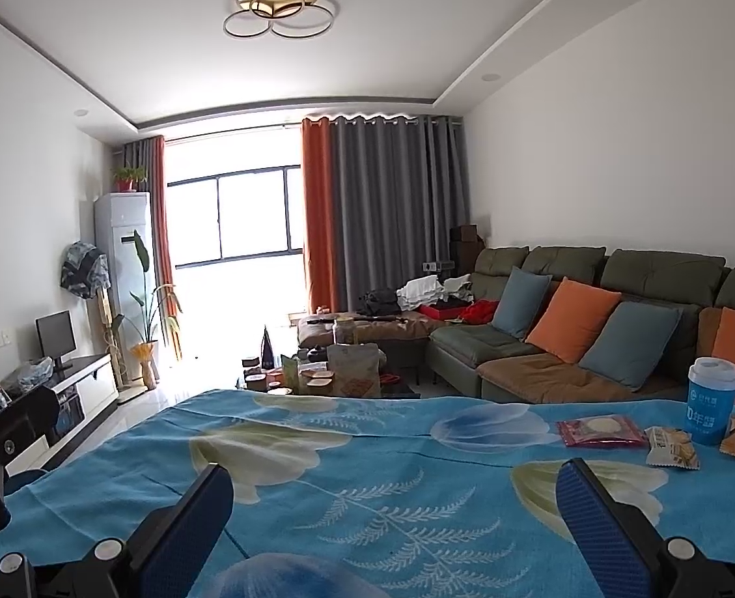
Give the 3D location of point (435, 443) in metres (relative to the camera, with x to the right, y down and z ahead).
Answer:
(0.063, 0.133, 0.350)

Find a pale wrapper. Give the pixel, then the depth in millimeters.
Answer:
[674,447], 256 millimeters

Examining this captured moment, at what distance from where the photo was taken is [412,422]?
0.40 metres

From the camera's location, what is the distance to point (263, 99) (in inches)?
126.05

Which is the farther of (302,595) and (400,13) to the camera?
(400,13)

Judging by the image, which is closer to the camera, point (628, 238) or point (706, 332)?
point (706, 332)

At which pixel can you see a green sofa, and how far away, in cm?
(667, 277), 135.0 cm

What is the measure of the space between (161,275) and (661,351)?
3.77 meters

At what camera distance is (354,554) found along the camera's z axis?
21.1 centimetres

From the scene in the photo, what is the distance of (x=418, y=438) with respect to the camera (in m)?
0.36

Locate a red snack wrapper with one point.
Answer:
[601,431]

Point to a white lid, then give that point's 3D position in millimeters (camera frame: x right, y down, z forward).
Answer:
(715, 372), at (324, 55, 264)

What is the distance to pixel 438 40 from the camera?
7.801ft

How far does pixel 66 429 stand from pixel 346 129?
11.206ft

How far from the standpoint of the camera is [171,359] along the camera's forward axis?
341.0 cm

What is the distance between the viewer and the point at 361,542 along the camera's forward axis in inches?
8.73

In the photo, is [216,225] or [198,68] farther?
[216,225]

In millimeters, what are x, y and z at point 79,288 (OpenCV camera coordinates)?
(-2274, -176, 2572)

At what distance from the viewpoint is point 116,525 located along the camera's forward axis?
226mm

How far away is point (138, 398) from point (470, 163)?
3.68 metres

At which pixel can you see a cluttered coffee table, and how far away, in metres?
(338, 374), 1.247 metres

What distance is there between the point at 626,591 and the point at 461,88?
3.68 meters

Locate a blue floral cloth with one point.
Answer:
[389, 490]
